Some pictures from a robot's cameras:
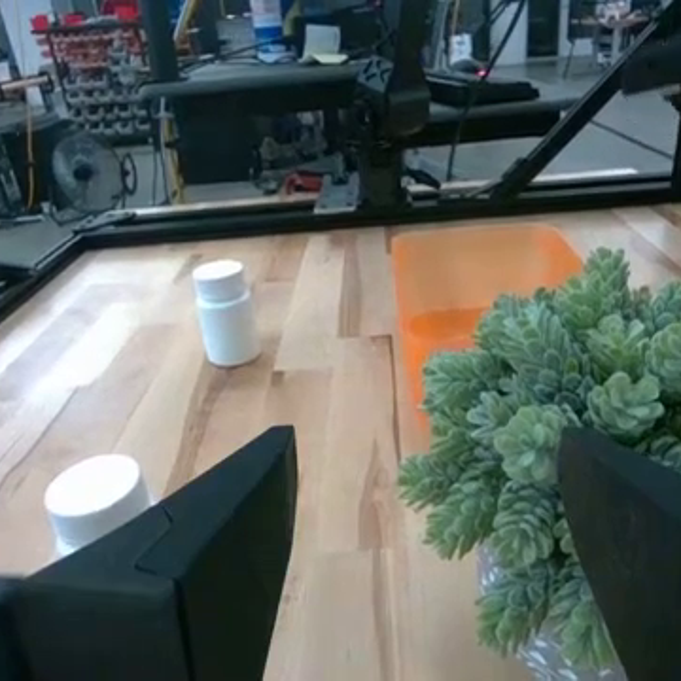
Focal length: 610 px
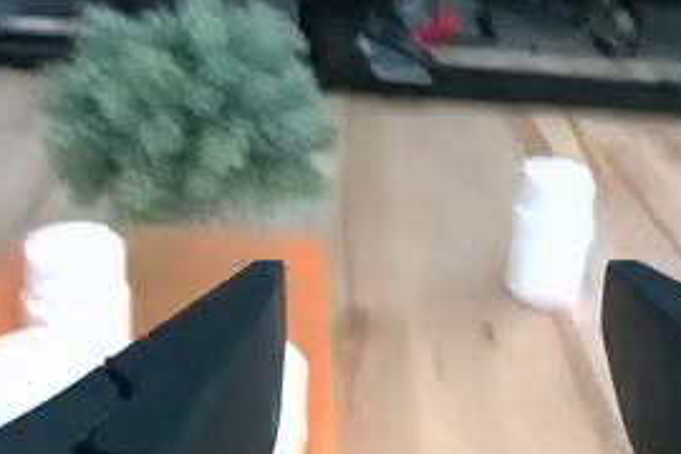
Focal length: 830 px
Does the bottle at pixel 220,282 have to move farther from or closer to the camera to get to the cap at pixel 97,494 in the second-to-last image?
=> closer
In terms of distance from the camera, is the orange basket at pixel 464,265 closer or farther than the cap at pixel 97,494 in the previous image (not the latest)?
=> farther
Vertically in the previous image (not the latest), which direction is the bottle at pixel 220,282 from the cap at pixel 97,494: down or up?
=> up
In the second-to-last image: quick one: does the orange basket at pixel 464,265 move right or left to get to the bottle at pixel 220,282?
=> left
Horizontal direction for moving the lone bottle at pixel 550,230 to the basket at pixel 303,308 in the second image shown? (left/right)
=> left
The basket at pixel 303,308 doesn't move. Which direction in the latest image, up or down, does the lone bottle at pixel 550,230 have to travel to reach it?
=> down
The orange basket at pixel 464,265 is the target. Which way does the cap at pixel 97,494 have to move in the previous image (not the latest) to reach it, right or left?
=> right
